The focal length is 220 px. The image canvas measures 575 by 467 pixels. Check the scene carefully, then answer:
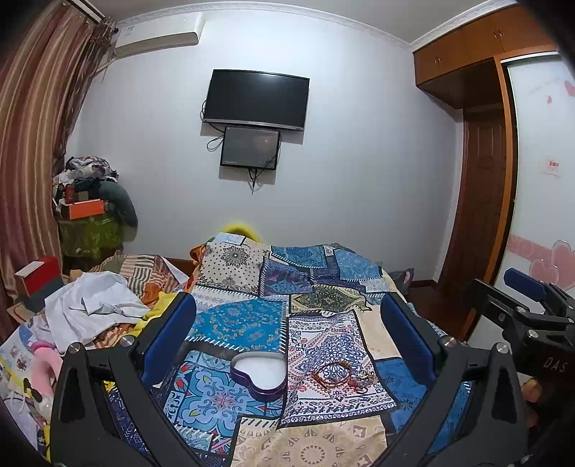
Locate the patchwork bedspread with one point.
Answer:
(323, 438)

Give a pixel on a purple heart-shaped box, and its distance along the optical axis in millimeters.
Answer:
[260,374], 305 millimeters

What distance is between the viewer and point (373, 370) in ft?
1.014

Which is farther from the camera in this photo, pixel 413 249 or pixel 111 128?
pixel 413 249

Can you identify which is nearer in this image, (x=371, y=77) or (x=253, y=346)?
(x=253, y=346)

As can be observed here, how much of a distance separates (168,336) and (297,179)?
5.258ft

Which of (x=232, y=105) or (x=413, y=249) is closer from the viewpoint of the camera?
(x=232, y=105)

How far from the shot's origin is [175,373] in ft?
0.960

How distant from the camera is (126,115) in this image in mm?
1267

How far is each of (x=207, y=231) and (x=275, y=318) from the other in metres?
1.270

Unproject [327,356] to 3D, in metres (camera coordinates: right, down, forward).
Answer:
(0.070, 0.225, 0.347)

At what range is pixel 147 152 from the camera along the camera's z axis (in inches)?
54.63

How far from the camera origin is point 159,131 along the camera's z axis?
136.4 cm

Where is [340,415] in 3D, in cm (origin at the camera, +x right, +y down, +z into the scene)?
(6.8, 24.2, 21.0)

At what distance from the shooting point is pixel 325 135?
1.559 m

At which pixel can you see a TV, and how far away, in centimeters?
[256, 99], 135.6 centimeters

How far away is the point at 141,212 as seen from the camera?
58.65 inches

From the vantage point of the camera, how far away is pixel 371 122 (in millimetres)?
1573

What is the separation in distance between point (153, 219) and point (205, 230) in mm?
452

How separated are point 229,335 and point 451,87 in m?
2.388
